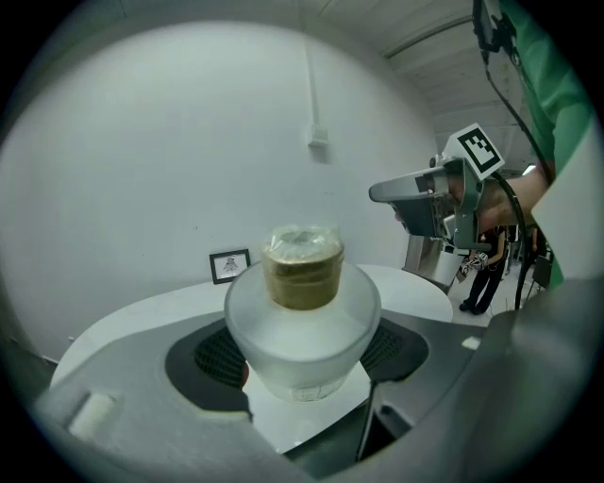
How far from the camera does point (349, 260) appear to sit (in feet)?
2.615

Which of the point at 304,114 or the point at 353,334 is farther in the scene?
the point at 304,114

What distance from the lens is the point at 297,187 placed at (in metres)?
0.590

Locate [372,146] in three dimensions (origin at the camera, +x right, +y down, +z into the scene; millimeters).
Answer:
(431, -579, 738)

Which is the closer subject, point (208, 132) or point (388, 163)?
point (208, 132)

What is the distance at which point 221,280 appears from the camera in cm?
48.1

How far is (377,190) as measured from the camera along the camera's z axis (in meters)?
0.182

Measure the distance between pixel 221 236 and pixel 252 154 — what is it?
13.32 inches

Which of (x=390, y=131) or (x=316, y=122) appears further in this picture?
(x=390, y=131)

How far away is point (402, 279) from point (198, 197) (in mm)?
804

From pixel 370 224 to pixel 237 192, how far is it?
0.744 meters

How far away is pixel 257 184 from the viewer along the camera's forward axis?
518 mm

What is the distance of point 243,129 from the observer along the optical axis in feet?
1.471

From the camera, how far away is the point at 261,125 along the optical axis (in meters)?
0.474

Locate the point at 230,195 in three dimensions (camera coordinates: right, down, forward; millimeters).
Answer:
(-267, -165, 485)

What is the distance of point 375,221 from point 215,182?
2.864ft

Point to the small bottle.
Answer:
(304, 322)

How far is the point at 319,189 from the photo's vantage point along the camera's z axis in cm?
63.5
